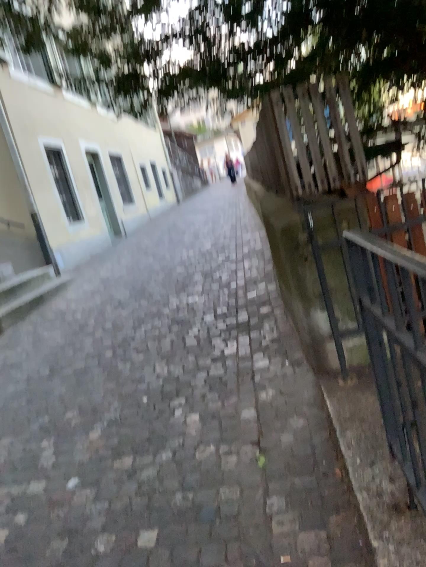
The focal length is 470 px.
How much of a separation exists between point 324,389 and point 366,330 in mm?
1272

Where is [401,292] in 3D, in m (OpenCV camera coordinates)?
(0.45, 0.04, 1.12)

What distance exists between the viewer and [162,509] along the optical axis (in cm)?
196

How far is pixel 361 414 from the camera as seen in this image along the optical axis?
2.18 meters

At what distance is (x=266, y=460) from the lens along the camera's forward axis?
6.79 feet

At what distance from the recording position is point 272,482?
6.35ft

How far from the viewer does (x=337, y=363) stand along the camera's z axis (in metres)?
2.56

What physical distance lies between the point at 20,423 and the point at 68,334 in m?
1.30

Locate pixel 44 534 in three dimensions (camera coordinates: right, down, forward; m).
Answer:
(-0.72, 1.10, 2.03)

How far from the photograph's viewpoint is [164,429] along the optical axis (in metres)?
2.56

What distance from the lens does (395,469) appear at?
153cm

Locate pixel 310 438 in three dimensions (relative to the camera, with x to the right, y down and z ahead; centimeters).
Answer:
(46, 75, 219)

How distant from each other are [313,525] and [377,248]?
3.86 feet

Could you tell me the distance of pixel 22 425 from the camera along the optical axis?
293cm

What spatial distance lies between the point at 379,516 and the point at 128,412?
170 cm

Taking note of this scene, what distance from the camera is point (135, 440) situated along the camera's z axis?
99.1 inches
